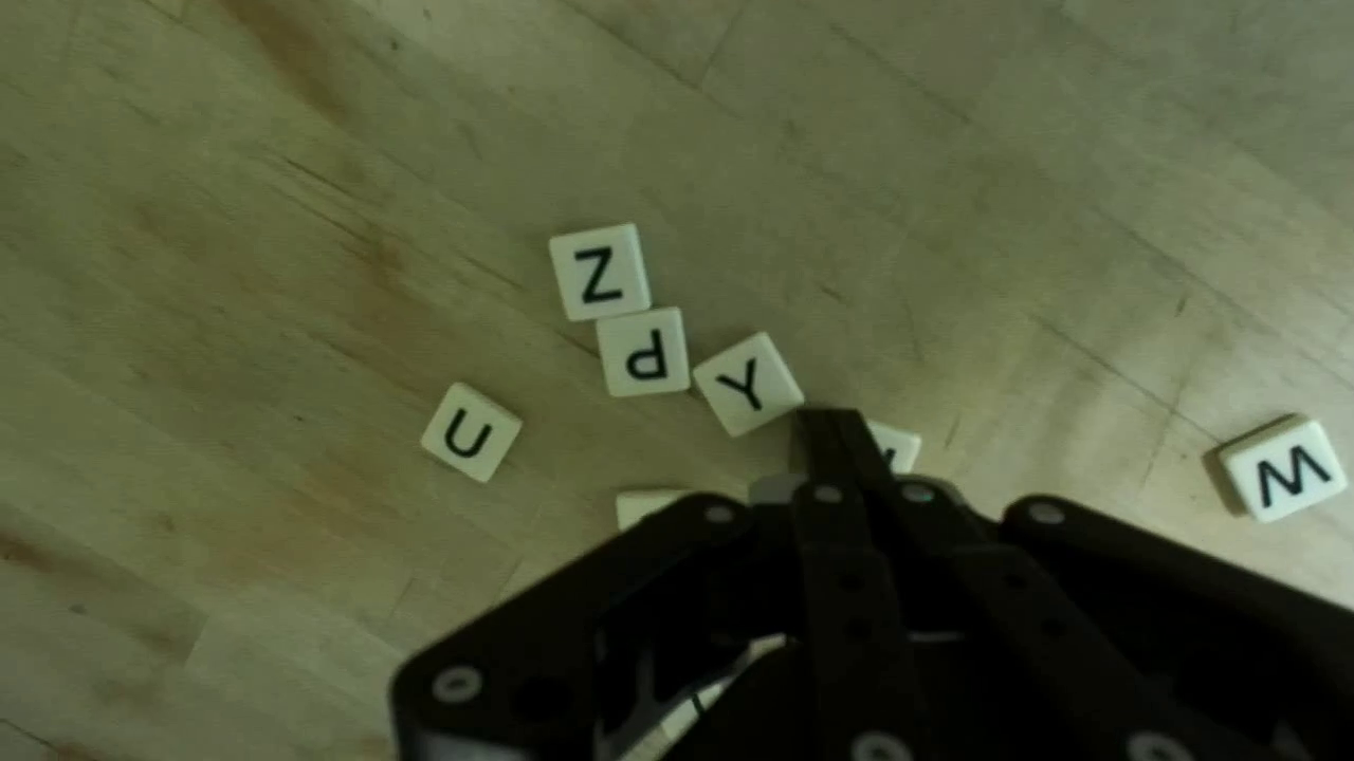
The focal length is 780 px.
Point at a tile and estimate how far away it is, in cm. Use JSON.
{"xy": [472, 431], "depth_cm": 18.0}
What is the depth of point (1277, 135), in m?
0.14
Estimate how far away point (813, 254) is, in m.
0.16
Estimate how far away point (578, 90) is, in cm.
15.6
